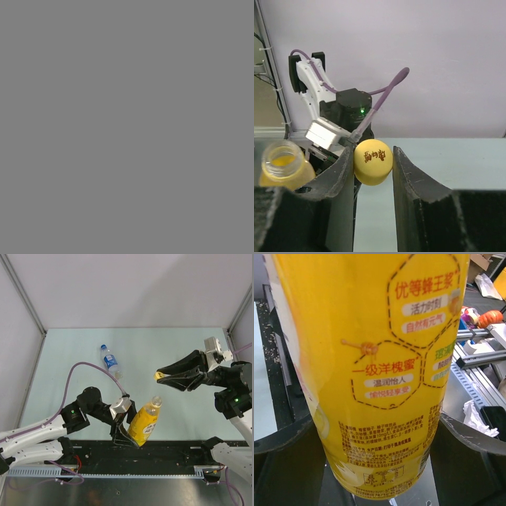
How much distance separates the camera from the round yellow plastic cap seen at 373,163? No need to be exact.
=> 122 mm
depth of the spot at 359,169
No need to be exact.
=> 121 mm
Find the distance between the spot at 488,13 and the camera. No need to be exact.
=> 700 mm
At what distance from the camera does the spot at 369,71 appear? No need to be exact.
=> 808 mm
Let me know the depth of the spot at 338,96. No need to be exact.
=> 337 mm
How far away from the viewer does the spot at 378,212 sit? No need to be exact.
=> 617 mm
